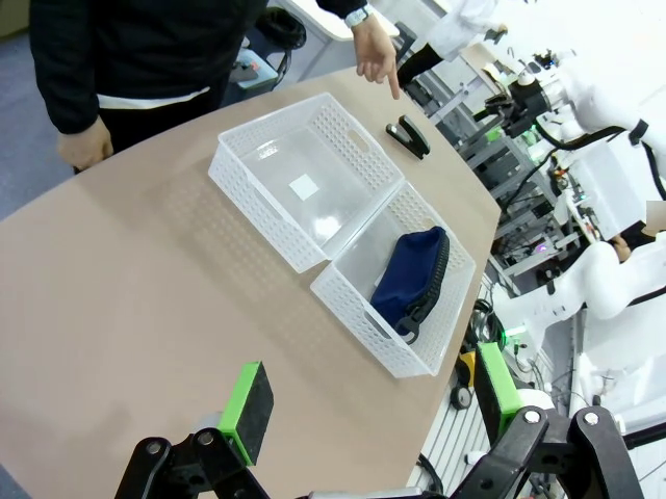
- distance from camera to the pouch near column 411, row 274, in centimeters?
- 57.3 cm or so.
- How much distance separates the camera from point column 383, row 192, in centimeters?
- That's 64.4 cm.
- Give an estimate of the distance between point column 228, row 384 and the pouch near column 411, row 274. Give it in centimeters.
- About 31.8 cm.
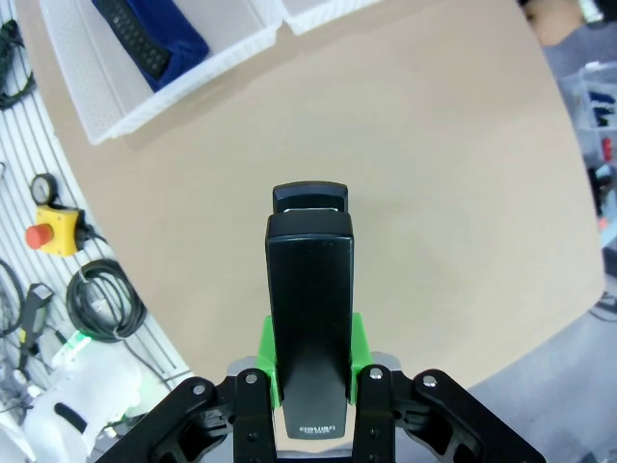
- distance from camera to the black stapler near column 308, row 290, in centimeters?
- 10.5 cm or so.
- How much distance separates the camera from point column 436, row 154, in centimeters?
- That's 36.2 cm.
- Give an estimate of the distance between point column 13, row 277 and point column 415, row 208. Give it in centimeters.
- About 75.5 cm.
